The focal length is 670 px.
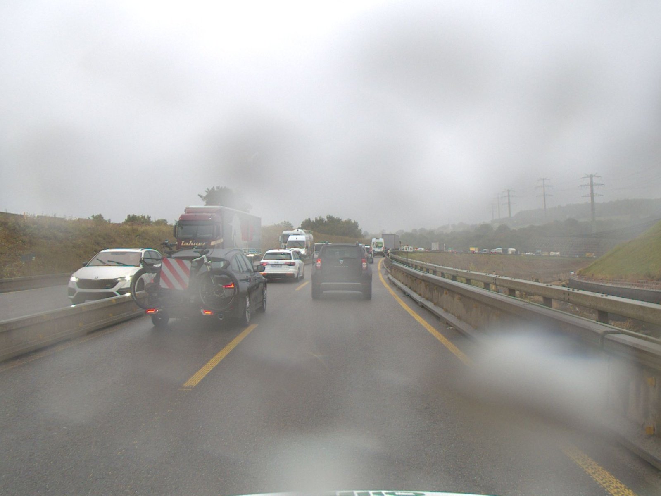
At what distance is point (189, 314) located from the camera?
1091 centimetres

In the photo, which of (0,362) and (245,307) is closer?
(0,362)

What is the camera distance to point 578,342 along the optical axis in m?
6.29

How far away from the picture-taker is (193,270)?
36.1 ft

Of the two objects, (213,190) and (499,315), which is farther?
(213,190)

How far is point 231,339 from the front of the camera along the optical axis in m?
11.2

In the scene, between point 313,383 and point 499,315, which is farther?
point 499,315

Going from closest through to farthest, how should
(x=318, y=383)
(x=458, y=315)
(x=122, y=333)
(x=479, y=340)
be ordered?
(x=318, y=383) < (x=479, y=340) < (x=122, y=333) < (x=458, y=315)

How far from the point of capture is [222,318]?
11230 mm

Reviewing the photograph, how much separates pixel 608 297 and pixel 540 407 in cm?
155

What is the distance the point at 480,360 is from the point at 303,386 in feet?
9.43

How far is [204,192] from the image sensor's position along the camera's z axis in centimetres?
1100

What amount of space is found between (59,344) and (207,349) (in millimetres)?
2240

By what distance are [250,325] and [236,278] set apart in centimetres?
97

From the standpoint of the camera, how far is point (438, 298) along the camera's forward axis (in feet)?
49.8

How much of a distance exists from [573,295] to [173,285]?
618 cm

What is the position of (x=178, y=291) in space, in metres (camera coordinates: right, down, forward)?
(-2.48, 0.68, 10.93)

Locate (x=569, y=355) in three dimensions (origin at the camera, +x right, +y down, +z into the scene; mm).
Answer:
(2349, 1008, 6545)

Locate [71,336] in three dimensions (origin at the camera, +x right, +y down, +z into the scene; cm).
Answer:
(-406, 132, 1049)

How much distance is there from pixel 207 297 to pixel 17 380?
10.7ft

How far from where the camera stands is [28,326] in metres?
9.35

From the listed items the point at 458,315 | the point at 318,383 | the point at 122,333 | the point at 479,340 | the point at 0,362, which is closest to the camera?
the point at 318,383

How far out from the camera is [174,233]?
79087 millimetres
